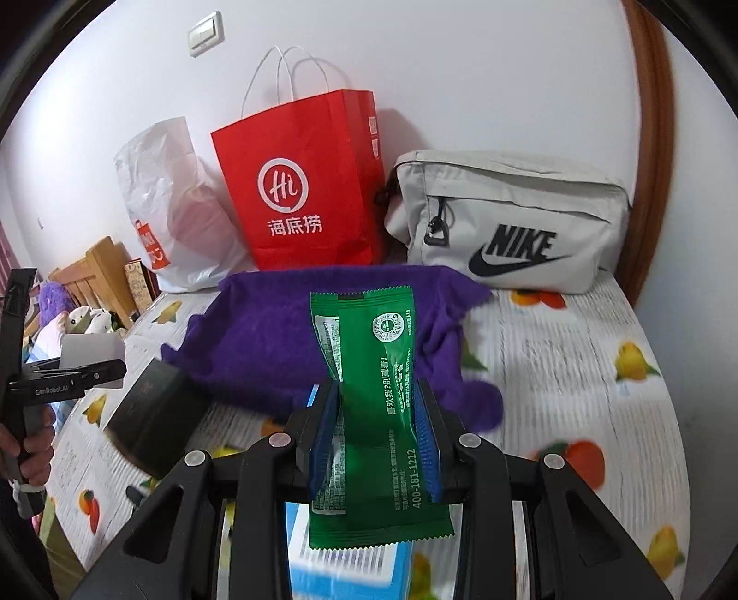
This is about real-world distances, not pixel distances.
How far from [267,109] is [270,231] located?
0.193 metres

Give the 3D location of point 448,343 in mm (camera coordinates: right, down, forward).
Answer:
(70, 28, 265)

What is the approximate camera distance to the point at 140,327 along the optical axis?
42.6cm

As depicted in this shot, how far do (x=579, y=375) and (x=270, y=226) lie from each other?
1.529ft

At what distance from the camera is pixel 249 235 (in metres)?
0.439

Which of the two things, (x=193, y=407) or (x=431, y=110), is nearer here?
(x=193, y=407)

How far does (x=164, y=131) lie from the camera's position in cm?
28.1

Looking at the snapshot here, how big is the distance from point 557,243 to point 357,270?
26.9cm

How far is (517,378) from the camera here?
0.260m

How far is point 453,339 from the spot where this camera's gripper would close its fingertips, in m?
0.157

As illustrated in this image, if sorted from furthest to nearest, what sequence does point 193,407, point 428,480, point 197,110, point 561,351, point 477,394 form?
point 197,110 > point 561,351 > point 193,407 > point 477,394 > point 428,480

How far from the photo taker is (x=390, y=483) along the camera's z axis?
91 mm

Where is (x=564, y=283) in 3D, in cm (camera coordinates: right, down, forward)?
(26.0, -4.2, 32.6)

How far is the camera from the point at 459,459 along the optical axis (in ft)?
0.232

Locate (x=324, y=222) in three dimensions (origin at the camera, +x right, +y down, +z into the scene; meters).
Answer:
(-0.072, -0.129, 0.384)

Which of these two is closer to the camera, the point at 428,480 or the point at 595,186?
the point at 428,480

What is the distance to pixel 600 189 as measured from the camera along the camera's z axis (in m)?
0.261

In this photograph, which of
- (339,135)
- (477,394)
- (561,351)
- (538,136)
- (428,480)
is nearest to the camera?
(428,480)

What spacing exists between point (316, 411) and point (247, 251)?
1.544ft

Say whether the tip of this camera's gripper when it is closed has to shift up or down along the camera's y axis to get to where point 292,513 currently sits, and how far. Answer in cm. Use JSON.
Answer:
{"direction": "down", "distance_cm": 8.8}

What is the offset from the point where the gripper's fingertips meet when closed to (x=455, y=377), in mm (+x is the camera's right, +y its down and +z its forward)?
(67, 18, 104)

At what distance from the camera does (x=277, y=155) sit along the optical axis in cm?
32.9

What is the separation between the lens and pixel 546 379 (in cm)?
25.1

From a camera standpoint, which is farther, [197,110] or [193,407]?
[197,110]

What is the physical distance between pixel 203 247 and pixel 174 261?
61mm

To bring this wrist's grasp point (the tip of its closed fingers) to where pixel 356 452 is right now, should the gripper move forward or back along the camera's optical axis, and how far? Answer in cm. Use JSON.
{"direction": "back", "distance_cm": 3.0}

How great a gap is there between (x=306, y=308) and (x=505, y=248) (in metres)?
0.275
